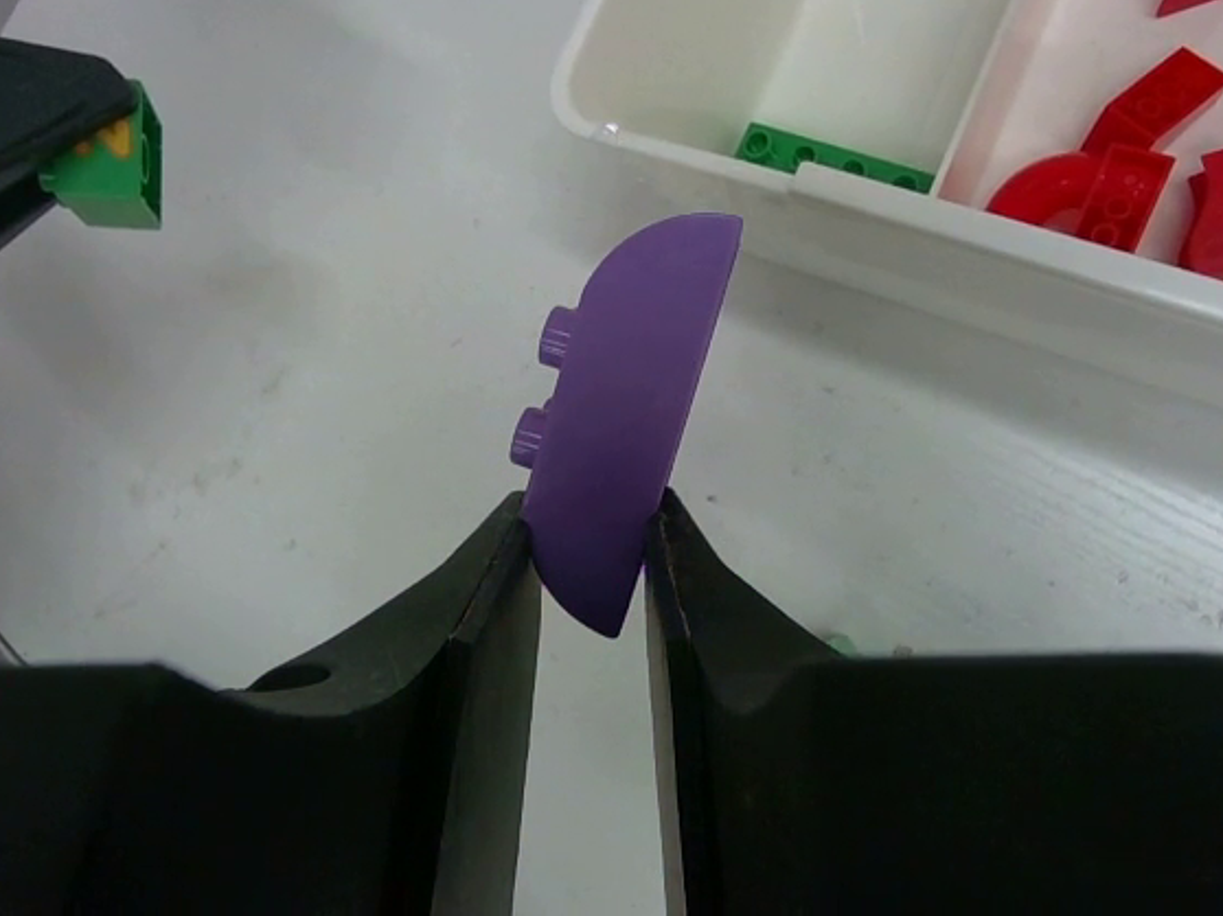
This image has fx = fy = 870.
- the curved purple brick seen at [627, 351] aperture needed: 2 cm
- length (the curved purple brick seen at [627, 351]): 5 cm
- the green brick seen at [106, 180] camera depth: 22 cm
